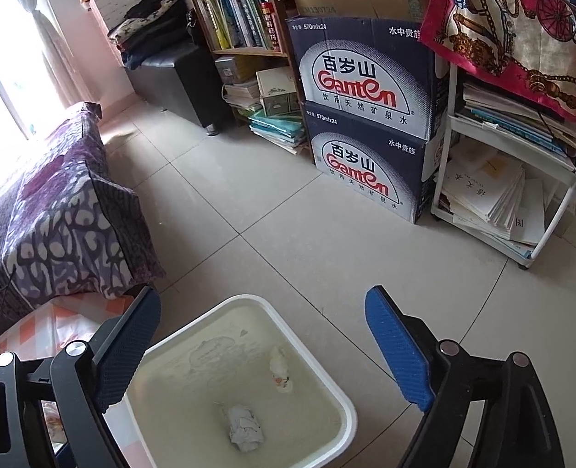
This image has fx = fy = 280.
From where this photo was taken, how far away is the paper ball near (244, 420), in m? Roughly 0.427 m.
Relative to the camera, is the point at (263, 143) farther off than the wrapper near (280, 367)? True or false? True.
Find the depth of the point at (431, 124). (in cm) Roughly 46.3 cm.
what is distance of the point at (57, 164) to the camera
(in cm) Roughly 57.4 cm.
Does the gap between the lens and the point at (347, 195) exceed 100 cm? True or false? False.
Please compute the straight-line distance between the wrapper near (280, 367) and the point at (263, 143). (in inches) Roughly 31.8 in.
